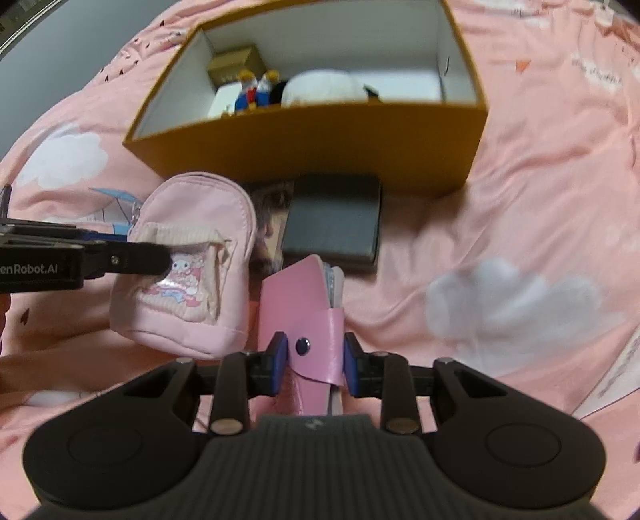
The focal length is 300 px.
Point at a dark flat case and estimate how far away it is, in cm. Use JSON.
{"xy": [334, 218], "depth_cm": 22.8}
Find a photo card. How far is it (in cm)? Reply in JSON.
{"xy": [270, 218], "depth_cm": 25.6}
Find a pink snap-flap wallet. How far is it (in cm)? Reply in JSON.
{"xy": [300, 308], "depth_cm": 15.1}
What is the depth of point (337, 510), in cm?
3.5
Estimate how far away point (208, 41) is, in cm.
29.4
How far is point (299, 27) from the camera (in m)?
0.28
